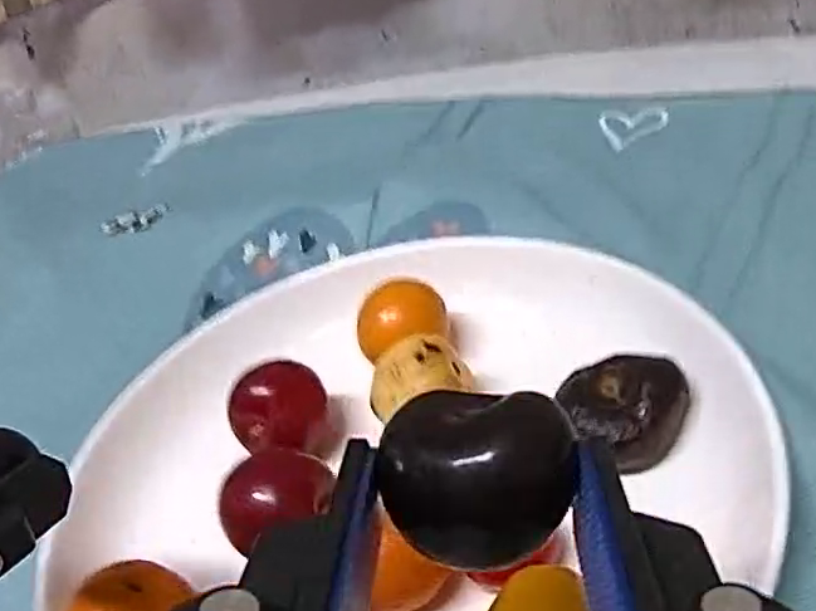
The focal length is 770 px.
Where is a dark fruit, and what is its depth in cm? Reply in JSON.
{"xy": [475, 475], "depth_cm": 11.5}
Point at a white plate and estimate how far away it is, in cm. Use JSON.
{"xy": [538, 311], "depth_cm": 31.2}
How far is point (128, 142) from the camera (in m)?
0.61
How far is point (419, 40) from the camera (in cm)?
105.2
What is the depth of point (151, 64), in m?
1.12
